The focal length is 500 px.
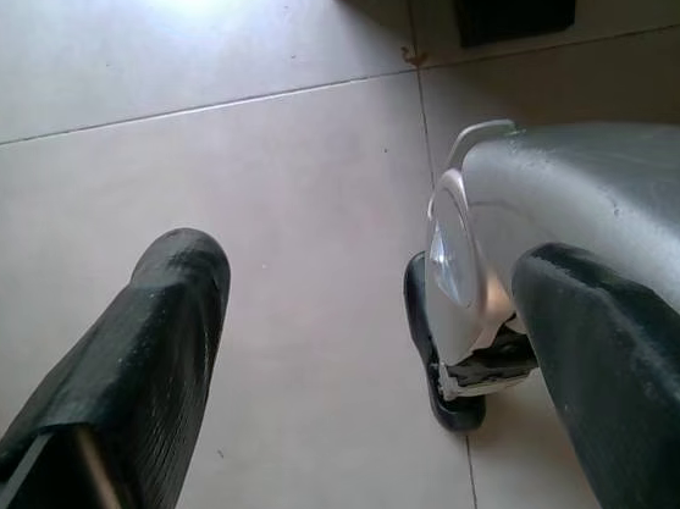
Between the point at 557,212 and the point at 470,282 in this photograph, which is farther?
the point at 470,282

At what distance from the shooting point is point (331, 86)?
1.807 feet

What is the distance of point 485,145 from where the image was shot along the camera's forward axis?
0.212 meters

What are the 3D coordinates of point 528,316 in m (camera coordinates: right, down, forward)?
(0.038, 0.012, 0.098)

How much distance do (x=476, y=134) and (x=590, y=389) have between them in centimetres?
23.7

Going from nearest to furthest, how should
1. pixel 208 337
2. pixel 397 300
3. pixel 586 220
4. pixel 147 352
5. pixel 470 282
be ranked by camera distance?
pixel 147 352
pixel 208 337
pixel 586 220
pixel 470 282
pixel 397 300

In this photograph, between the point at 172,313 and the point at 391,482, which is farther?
the point at 391,482

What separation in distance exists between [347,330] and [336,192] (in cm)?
15.9

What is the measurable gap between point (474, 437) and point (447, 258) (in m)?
0.389

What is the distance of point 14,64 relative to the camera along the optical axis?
59.0 cm

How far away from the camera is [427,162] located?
542 mm

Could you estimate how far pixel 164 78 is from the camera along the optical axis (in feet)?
1.873

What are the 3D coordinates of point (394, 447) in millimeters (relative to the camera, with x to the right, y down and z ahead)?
(65, 226, 580)

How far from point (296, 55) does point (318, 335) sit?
32.1 cm

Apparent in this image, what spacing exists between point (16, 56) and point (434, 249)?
582 millimetres

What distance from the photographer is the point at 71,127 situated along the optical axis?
58.6 centimetres

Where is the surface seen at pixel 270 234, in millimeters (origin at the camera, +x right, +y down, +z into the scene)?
(-80, -23, 571)

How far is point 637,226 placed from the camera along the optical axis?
4.37 inches

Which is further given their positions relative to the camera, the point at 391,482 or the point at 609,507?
the point at 391,482

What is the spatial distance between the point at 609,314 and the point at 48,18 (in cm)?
70.6

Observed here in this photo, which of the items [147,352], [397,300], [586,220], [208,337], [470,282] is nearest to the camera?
[147,352]

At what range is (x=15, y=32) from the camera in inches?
23.12

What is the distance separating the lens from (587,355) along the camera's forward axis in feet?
0.242
